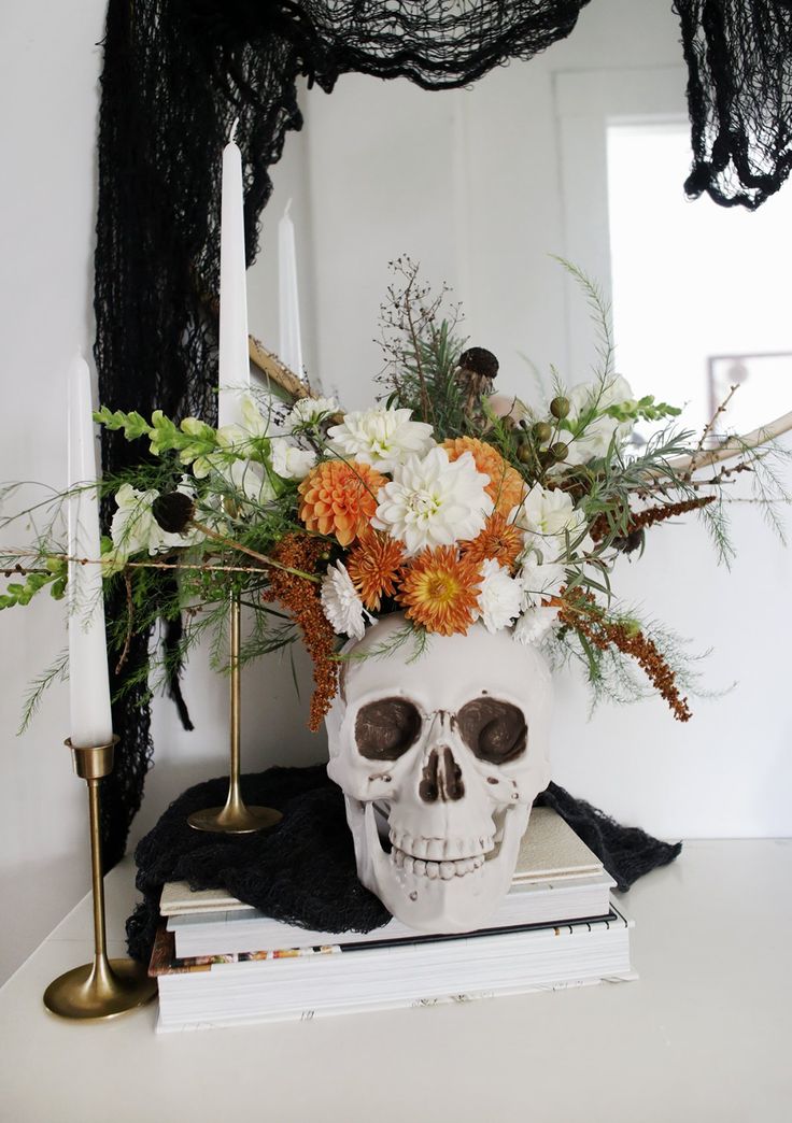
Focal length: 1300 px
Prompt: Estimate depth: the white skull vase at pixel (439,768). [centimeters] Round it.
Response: 76

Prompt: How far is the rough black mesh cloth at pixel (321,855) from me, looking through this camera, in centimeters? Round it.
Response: 83

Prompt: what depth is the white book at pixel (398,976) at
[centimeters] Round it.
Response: 80

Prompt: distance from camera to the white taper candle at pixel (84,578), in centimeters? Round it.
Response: 82

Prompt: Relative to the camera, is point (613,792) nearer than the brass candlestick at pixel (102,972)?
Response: No.

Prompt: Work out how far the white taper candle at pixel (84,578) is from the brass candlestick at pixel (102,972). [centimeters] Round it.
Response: 25

